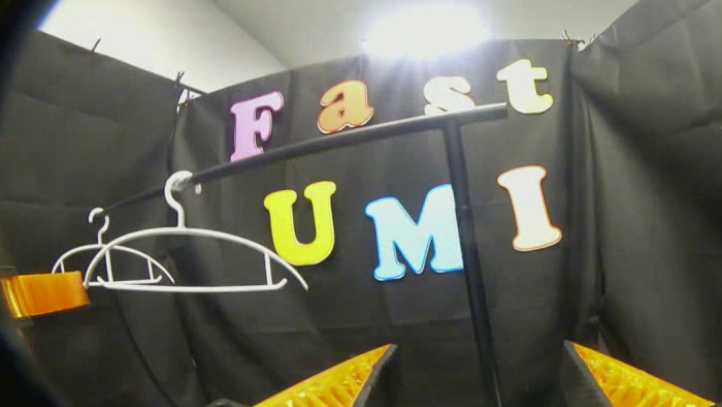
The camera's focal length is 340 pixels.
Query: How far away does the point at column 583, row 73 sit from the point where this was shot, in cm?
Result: Depth: 95.1 cm.
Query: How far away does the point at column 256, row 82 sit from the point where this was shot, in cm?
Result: Depth: 147.9 cm.
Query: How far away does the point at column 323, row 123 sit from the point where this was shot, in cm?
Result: Depth: 132.6 cm.
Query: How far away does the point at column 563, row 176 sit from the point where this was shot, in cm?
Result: Depth: 92.7 cm.
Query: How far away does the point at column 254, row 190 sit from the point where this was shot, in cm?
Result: Depth: 131.1 cm.
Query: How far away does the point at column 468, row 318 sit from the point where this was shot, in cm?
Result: Depth: 93.5 cm.
